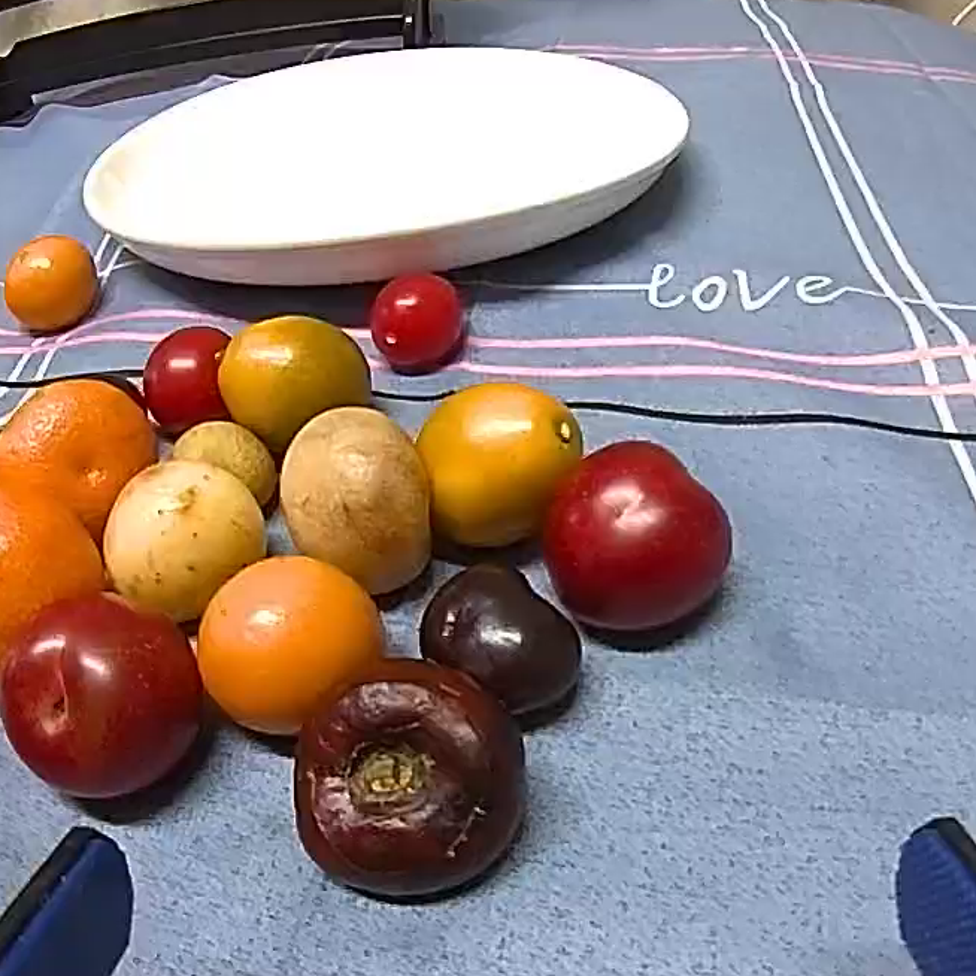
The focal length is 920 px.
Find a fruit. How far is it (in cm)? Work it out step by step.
Location: (411, 757)
Edges: (409, 661), (409, 900)
Size in the image = 900 - 661 = 239 px
Physical size: about 4.2 cm
Distance = focal length * physical size / size in the image = 920 * 4.2 / 239 = 16.2 cm
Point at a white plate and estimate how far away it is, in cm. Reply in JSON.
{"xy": [420, 157], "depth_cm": 39.1}
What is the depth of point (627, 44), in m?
0.498
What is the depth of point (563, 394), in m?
0.260
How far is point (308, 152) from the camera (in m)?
0.403
